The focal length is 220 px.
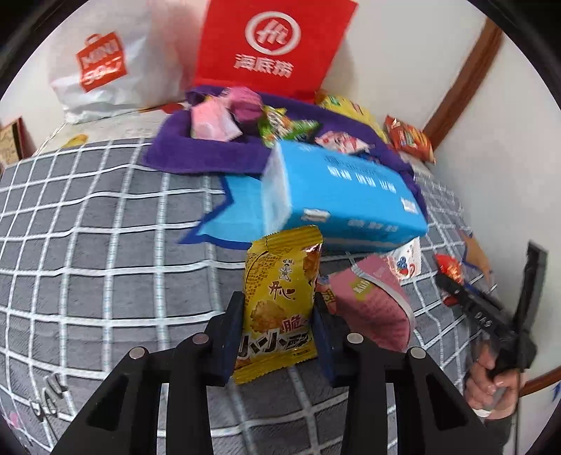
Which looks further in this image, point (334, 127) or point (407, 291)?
point (334, 127)

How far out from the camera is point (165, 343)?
0.113 metres

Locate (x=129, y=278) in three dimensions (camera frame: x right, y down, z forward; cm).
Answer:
(-10.6, 2.6, 12.7)

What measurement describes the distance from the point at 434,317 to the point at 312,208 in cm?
18.8

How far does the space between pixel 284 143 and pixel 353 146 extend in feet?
0.503

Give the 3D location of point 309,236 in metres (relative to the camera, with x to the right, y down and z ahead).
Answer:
(0.016, -0.003, 0.107)

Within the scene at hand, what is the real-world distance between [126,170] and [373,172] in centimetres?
24.7

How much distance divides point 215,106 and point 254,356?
0.232 metres

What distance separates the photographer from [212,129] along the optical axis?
19.4 cm

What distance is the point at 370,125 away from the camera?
389mm

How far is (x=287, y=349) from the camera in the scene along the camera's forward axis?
0.348 ft

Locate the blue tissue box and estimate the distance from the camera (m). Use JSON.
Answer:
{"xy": [342, 203], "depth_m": 0.149}

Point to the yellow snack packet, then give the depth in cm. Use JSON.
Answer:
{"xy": [280, 300], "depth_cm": 10.0}

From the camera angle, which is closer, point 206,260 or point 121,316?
point 121,316

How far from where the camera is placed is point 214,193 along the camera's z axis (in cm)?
19.1

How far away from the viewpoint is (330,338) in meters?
0.078

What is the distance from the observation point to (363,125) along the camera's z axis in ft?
1.170

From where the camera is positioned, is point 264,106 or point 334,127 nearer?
point 264,106

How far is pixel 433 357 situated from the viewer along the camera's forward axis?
0.152m
